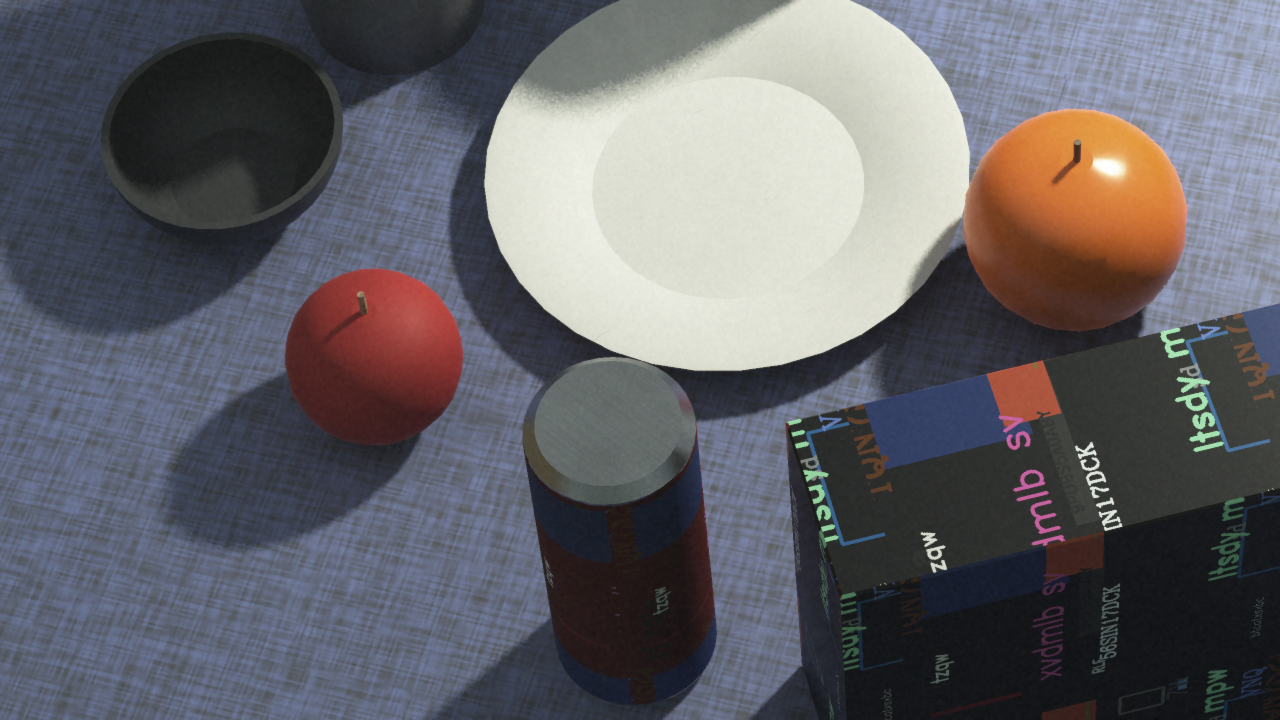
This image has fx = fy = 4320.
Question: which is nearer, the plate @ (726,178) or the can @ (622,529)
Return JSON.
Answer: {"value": "can"}

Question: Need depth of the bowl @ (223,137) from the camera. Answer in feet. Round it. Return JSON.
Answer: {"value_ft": 5}

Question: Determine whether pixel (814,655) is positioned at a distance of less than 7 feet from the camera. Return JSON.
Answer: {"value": true}

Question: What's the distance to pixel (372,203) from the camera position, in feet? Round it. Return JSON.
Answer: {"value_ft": 5}

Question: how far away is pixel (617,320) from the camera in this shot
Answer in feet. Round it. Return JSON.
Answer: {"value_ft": 5}

